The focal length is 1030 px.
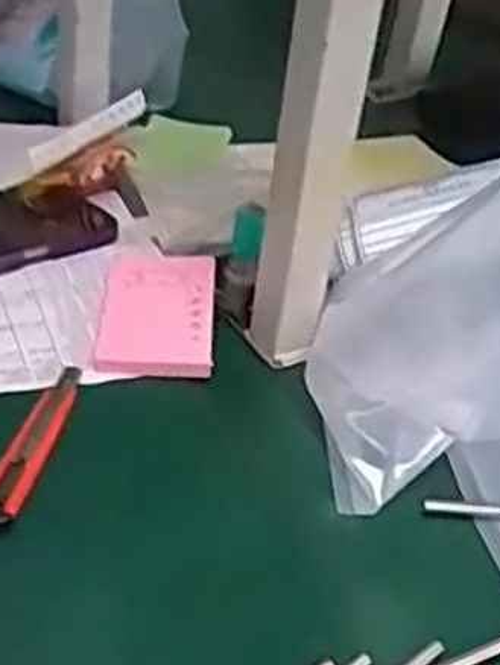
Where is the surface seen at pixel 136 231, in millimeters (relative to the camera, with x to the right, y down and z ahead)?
(-80, -69, 723)

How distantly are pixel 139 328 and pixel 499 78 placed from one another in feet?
1.677

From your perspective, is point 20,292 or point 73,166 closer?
point 20,292

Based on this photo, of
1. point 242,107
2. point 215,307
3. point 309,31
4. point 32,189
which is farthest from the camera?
point 242,107

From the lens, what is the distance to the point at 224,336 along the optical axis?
635 mm

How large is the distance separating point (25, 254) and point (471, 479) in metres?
0.315

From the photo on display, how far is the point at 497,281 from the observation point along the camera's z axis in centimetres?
62.1

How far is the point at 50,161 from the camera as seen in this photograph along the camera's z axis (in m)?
0.707

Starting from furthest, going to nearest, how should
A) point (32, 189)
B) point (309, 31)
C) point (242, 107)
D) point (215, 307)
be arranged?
point (242, 107), point (32, 189), point (215, 307), point (309, 31)

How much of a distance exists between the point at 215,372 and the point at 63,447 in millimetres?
111

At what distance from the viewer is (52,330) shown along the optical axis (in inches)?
24.55

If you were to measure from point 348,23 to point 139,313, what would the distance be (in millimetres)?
205

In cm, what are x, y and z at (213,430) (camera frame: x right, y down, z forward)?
(-2.1, 5.6, 58.4)

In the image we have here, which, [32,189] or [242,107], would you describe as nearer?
[32,189]

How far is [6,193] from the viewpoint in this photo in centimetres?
70.4

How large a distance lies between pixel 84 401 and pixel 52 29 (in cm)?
40.7

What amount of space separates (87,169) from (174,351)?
0.188 meters

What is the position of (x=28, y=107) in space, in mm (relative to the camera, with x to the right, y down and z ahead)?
(-182, -182, 859)

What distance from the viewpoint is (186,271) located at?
25.64 inches

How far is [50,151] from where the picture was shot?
2.315ft

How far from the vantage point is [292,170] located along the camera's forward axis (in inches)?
22.65

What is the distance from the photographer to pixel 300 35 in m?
0.546
